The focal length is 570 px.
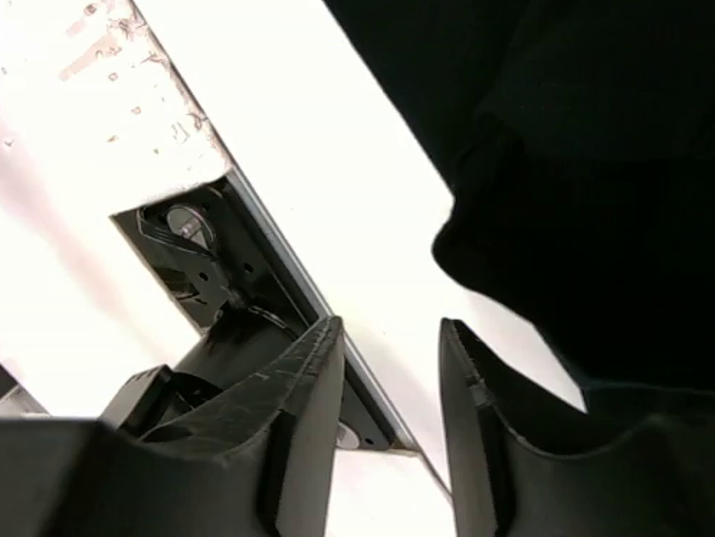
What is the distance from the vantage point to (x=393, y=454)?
0.363 metres

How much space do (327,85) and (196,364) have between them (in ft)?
0.499

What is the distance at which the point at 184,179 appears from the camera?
29.0 centimetres

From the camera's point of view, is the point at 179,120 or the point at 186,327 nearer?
the point at 179,120

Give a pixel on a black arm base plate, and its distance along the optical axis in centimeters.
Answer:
[200,264], 31.7 centimeters

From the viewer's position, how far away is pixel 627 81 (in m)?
0.144

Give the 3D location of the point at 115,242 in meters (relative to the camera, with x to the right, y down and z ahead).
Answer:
(-0.151, -0.016, 0.363)

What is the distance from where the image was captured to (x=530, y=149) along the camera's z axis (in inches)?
6.84

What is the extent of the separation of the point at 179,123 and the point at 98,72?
0.155ft

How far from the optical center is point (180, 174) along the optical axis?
290 mm

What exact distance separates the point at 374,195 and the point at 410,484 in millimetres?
229

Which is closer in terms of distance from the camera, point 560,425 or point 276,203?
point 560,425

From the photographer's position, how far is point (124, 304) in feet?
1.349

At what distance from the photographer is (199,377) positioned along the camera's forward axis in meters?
0.277

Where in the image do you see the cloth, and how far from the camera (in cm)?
(625,121), 14.8 cm

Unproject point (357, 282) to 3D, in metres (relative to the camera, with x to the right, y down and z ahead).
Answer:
(0.000, 0.007, 0.280)

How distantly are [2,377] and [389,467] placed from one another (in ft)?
1.612

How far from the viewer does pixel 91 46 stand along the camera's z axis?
0.263 m

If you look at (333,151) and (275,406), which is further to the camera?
(333,151)
